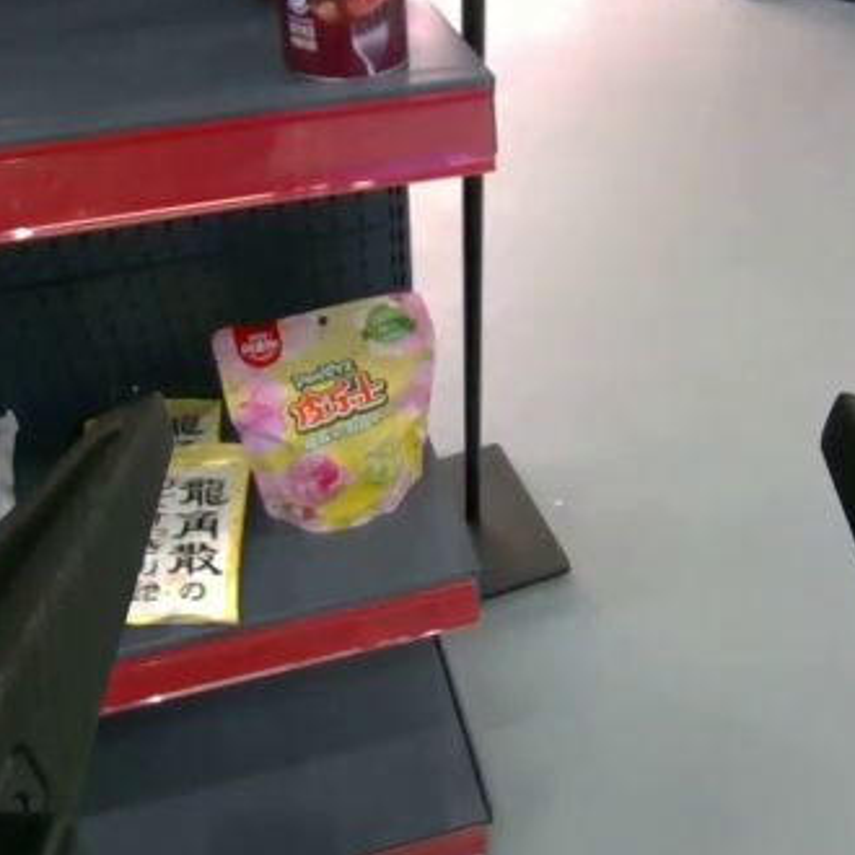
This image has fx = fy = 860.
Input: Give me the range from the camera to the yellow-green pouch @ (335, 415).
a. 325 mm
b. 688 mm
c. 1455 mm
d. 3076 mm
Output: b
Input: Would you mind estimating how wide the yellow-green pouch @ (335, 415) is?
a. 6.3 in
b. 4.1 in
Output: a
